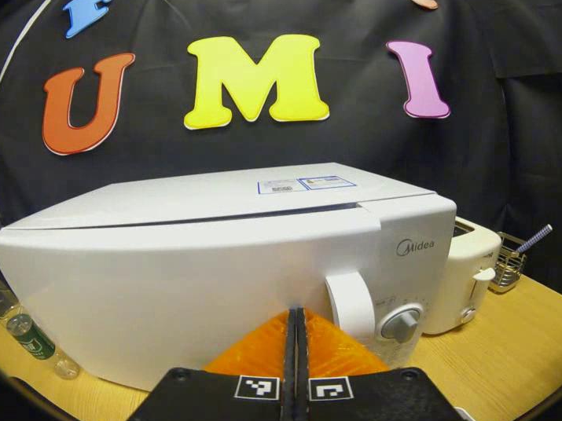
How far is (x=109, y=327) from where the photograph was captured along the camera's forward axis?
0.443 feet

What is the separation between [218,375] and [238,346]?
0.108ft

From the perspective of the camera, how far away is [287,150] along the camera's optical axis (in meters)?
0.567

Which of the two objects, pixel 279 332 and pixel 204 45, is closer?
pixel 279 332

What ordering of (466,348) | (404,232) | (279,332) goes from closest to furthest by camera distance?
(279,332)
(404,232)
(466,348)

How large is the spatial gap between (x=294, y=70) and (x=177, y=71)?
0.290m

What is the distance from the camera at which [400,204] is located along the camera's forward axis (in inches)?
5.70

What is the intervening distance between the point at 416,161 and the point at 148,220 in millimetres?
668

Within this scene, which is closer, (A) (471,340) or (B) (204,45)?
(A) (471,340)

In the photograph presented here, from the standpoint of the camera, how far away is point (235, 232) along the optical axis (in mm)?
129

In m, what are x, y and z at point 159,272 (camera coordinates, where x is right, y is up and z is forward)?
(-0.068, -0.040, 0.125)

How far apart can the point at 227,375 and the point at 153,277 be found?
0.259 feet

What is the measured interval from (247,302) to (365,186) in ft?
0.444

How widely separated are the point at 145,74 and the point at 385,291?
26.75 inches

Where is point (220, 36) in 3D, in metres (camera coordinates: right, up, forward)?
(-0.167, 0.498, 0.480)

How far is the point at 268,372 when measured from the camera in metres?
0.082

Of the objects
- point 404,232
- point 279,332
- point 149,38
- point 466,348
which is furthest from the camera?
point 149,38

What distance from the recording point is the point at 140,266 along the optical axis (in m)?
0.123

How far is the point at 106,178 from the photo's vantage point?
0.496 meters

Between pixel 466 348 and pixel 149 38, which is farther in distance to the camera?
pixel 149 38

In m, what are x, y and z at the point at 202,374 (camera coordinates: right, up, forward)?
(-0.030, -0.068, 0.070)

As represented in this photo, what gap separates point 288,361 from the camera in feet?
0.290

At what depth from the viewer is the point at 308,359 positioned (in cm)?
9.0
